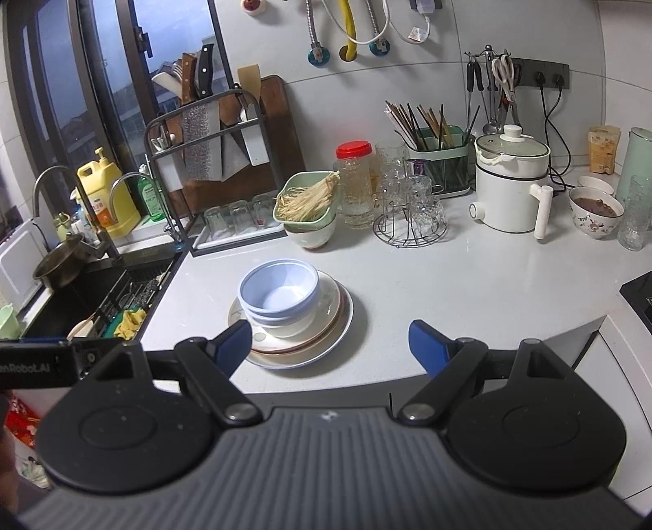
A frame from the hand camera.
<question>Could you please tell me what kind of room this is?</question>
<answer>A kitchen</answer>
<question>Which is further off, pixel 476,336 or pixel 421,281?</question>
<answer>pixel 421,281</answer>
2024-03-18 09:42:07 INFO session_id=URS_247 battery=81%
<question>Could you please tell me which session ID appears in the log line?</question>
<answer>The session ID in the log line is URS_247.</answer>
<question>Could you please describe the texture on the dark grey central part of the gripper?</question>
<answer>Parallel ridges or grooves</answer>
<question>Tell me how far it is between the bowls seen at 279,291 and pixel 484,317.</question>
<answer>~33.3 cm</answer>
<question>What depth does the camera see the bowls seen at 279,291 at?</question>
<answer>~48.4 cm</answer>
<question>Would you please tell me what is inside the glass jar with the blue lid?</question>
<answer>The glass jar on the counter has a red lid, not a blue one.</answer>
